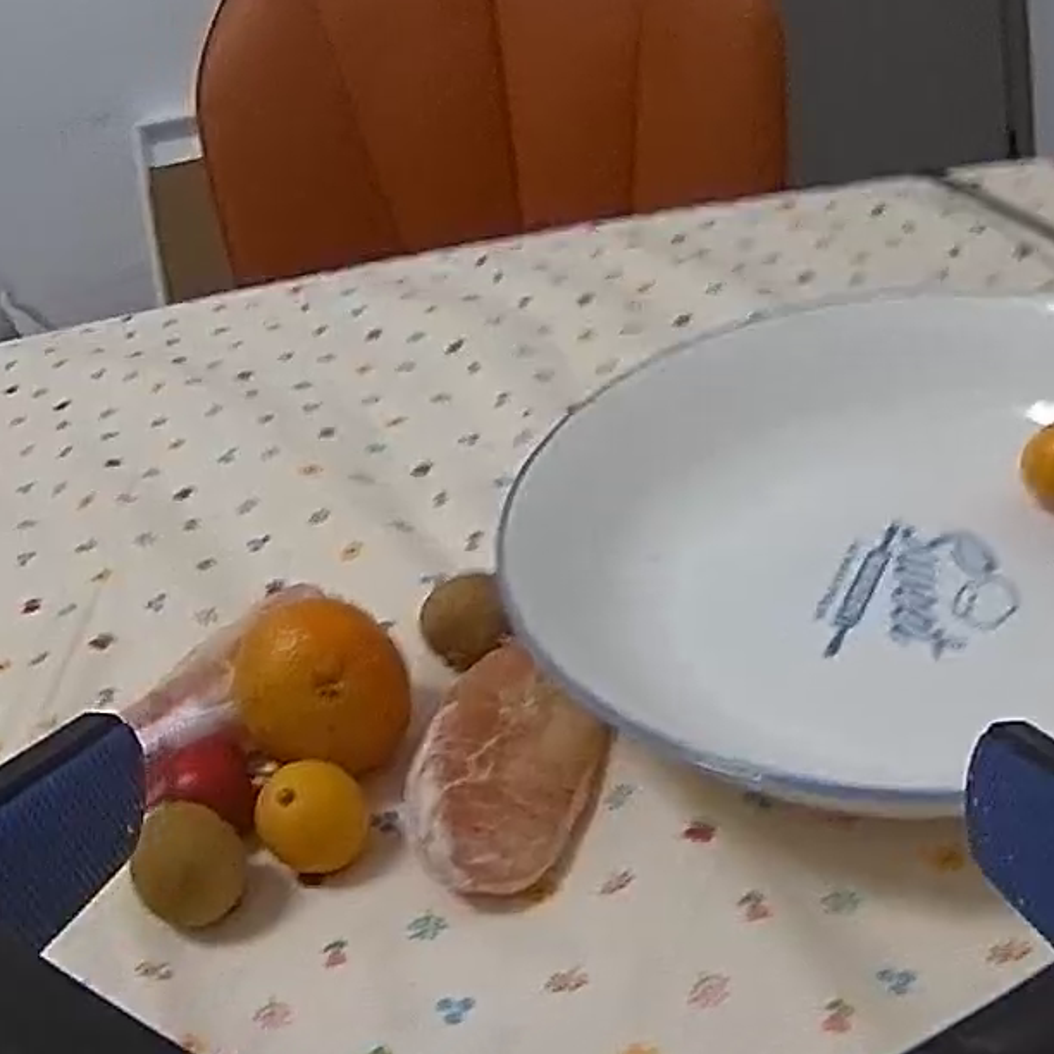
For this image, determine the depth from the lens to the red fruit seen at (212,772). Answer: The camera is separated from the red fruit seen at (212,772) by 28 centimeters.
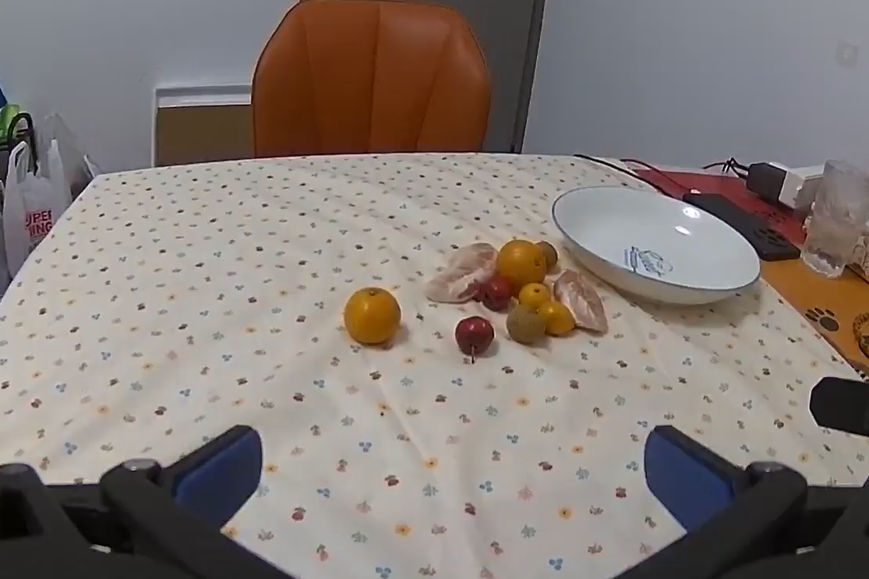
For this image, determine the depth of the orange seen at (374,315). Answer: The camera is separated from the orange seen at (374,315) by 39 centimeters.
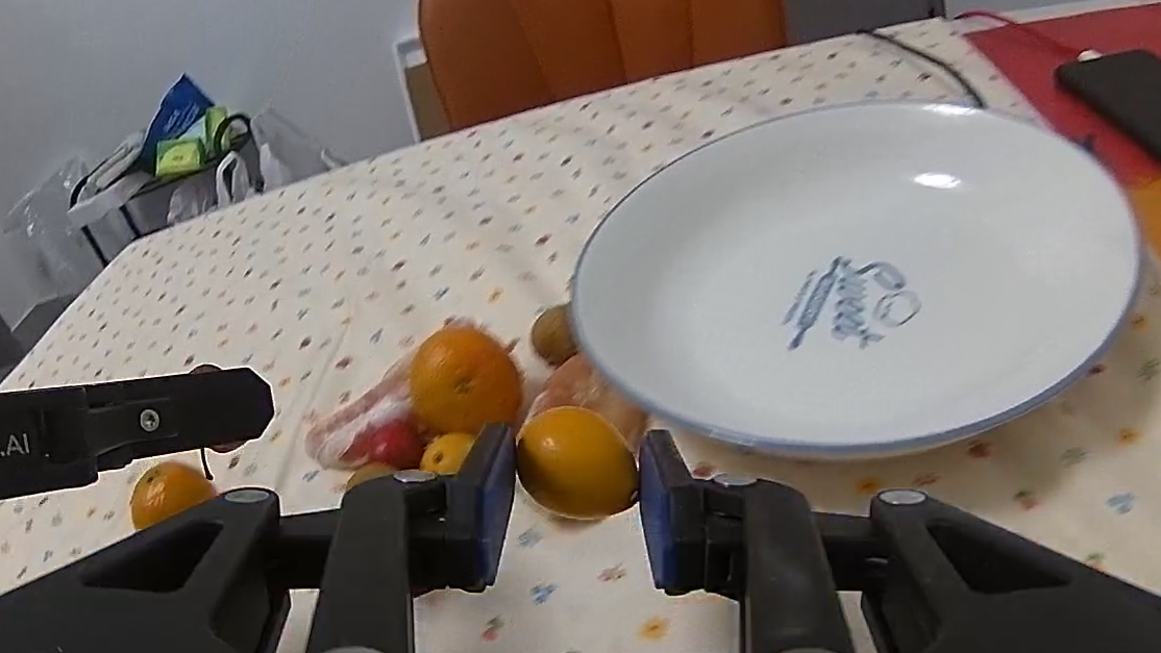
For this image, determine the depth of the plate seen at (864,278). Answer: The camera is separated from the plate seen at (864,278) by 29 centimeters.
